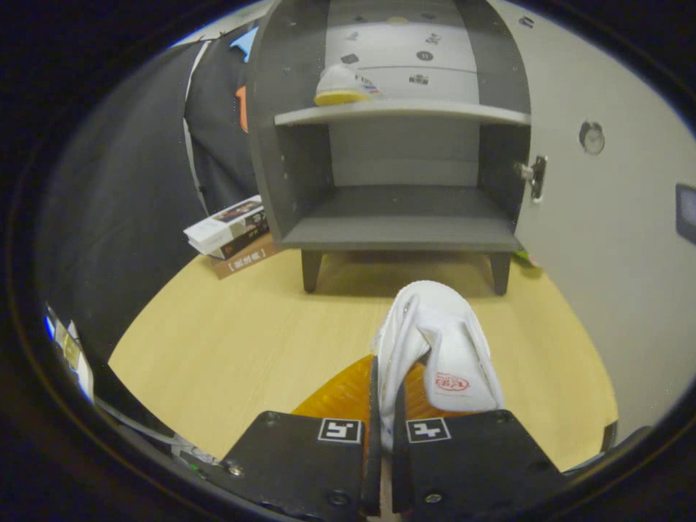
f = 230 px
Operator: how far away is the spot at (434, 272) from the camera in this shot
(in centimeters) Reply in plain English.
Robot: I'd estimate 40.8 centimeters.
Operator: depth check: the yellow sole at (339, 98) beyond the grey shoe cabinet at (403, 167)? Yes or no?
Robot: No.
Operator: How much distance separates the camera from the spot at (279, 105) (centimeters)? Reply in plain English.
Robot: Approximately 25.5 centimeters.
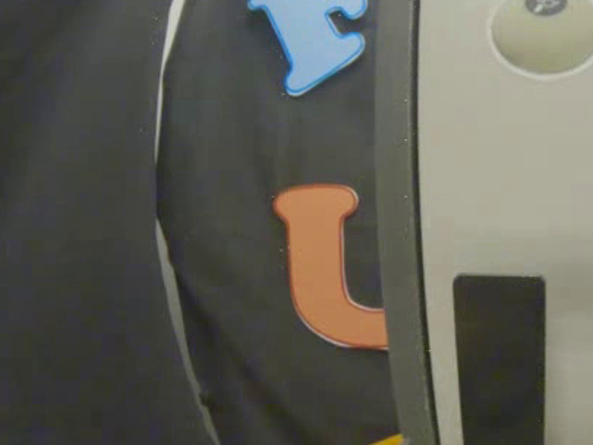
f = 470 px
Operator: how far away is the black vertical handle strip at (500, 413) from the camera in this shot
(in centimeters) Reply in plain English.
Robot: I'd estimate 17.0 centimeters.
Operator: depth check: the spot at (527, 293) beyond the spot at (274, 372)? Yes or no?
Robot: No.
Operator: How much distance separates the camera from the spot at (590, 243) (centimeters)? Reply in plain English.
Robot: Approximately 14.9 centimeters.
